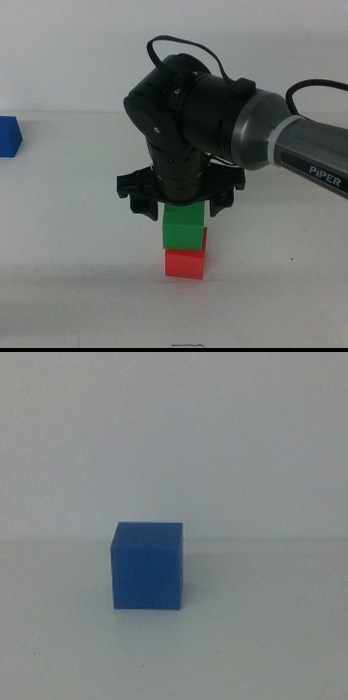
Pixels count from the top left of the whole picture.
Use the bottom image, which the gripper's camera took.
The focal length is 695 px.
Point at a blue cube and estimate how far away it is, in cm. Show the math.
Pixel: (148, 566)
Edges: (146, 523), (146, 608)
Size in the image = 608 - 523 = 85 px
Real size ≈ 6.6 cm
Distance from the camera = focal length * real size / size in the image = 695 * 6.6 / 85 = 54.0 cm
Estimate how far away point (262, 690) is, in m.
0.440
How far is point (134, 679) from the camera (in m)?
0.454
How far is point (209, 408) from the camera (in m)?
0.595
